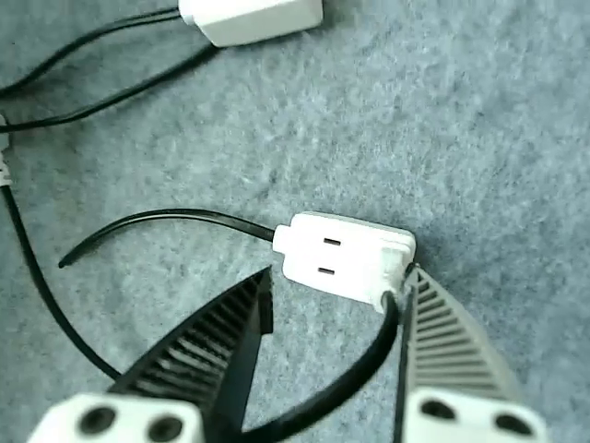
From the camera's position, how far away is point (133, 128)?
20.2 centimetres

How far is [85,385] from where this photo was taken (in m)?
0.222

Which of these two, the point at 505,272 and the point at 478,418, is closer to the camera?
the point at 478,418

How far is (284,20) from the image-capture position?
0.534 feet

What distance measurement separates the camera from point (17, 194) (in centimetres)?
22.3

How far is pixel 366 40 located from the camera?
17.1 cm

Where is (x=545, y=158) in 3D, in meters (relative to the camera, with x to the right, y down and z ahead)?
(0.096, -0.024, 0.160)

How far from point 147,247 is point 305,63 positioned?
11.5cm

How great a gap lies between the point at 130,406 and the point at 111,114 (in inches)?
6.53

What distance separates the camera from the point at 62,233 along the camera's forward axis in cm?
21.8

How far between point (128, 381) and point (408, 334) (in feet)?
0.207

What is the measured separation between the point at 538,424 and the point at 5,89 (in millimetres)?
260

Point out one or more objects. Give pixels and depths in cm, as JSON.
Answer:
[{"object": "grey felt table", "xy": [478, 110], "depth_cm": 16.4}, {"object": "white plastic two-slot outlet socket", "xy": [345, 253], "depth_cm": 16.0}]

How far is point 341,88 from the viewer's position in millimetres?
175

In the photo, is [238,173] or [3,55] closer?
[238,173]

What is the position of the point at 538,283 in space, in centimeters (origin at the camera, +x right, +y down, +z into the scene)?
(9.6, 2.5, 16.5)

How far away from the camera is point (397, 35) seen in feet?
0.550

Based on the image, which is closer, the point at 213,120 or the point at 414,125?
the point at 414,125
